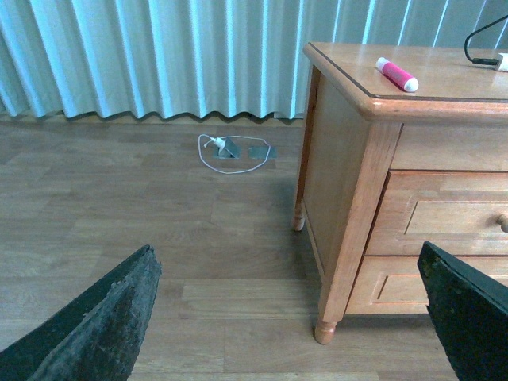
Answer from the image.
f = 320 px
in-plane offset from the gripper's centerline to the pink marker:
Right 16.6 centimeters; up 0.4 centimeters
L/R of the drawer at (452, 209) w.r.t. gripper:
Right
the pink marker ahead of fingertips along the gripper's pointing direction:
31.2 centimeters
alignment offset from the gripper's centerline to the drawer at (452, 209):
Right 26.8 centimeters; down 16.6 centimeters
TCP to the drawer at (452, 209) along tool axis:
28.8 centimeters
